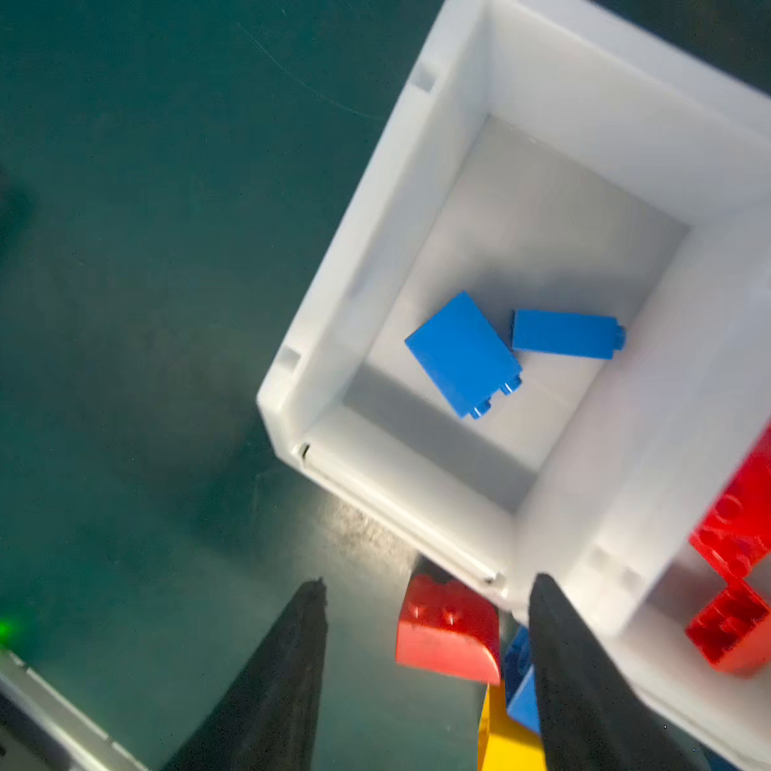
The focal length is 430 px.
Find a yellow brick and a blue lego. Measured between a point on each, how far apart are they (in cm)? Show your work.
Yellow brick: at (511, 743), depth ≈ 19.4 cm
Blue lego: at (468, 362), depth ≈ 17.6 cm
Offset in the image plane ≈ 16.2 cm
Depth offset = 19.4 - 17.6 = 1.8 cm
Distance = sqrt(offset in the image plane^2 + depth offset^2) = sqrt(16.2^2 + 1.8^2) = 16.3 cm
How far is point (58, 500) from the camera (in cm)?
25.5
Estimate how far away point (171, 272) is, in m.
0.227
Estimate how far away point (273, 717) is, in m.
0.064
